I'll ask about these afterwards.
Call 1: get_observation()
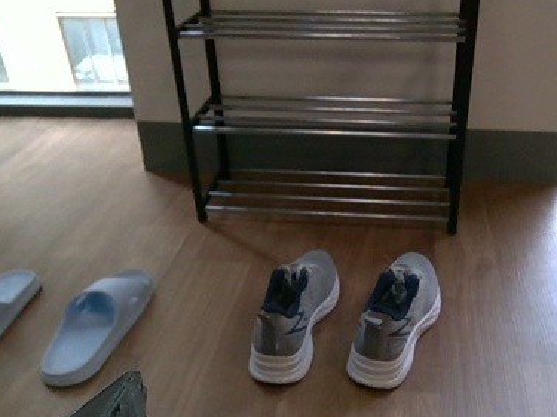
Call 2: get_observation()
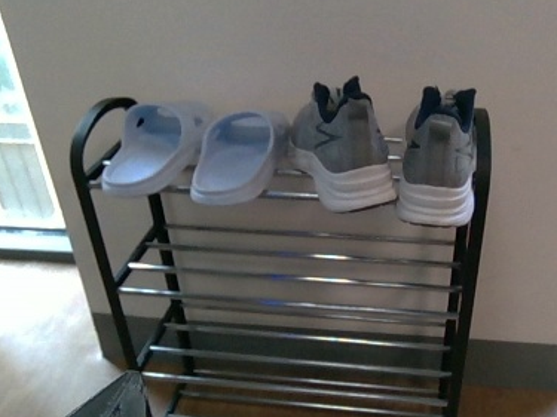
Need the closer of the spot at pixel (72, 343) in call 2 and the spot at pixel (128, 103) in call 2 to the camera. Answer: the spot at pixel (128, 103) in call 2
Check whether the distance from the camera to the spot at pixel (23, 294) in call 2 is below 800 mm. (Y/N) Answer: N
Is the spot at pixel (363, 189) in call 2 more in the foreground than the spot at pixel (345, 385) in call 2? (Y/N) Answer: Y
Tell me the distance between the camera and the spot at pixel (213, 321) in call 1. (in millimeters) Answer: approximately 931 mm
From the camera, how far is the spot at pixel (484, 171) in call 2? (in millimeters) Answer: approximately 623 mm
